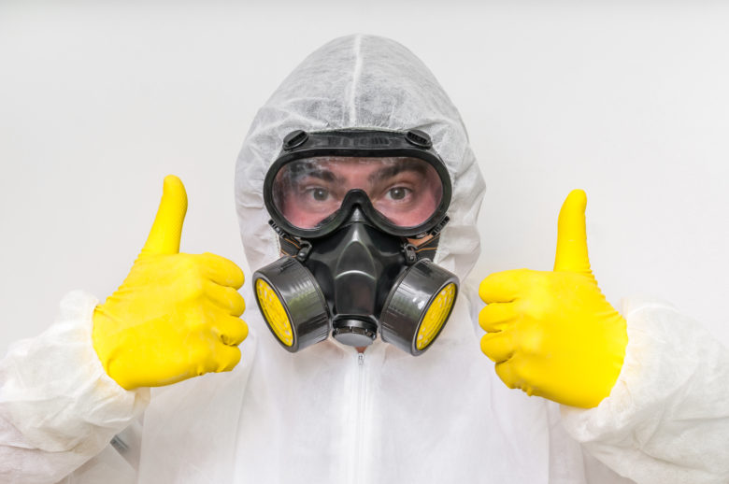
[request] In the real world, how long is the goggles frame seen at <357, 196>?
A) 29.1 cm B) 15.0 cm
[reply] B)
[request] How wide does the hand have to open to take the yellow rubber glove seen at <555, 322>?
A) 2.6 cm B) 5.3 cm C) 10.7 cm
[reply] C)
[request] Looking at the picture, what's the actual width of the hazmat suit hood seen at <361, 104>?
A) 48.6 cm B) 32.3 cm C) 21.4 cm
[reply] C)
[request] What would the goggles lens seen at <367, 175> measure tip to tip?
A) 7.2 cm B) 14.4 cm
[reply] B)
